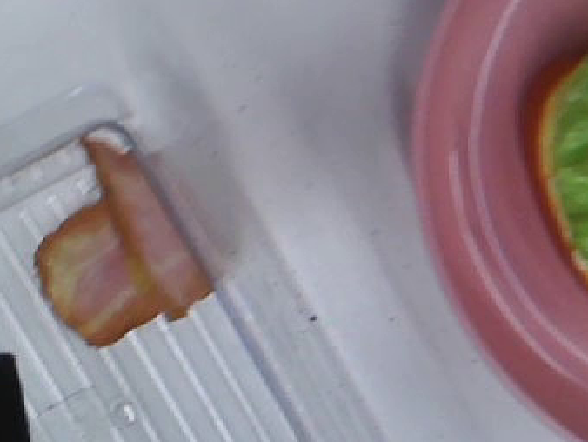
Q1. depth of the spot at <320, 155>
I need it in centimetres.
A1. 28.3 centimetres

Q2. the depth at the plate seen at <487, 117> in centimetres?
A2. 26.8 centimetres

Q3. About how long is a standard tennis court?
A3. A standard tennis court is about 23.8 metres long.

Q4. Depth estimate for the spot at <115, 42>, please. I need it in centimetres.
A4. 28.5 centimetres

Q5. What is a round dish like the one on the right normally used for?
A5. Serving food.

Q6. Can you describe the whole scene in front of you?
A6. I'm looking down at a white surface. On the left, a clear ridged tray holds what looks like bacon, and on the right is part of a pink plate with something green and orange-edged on it.

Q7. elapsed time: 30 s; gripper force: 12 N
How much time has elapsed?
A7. 30 s.

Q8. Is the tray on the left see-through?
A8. Yes, it's clear.

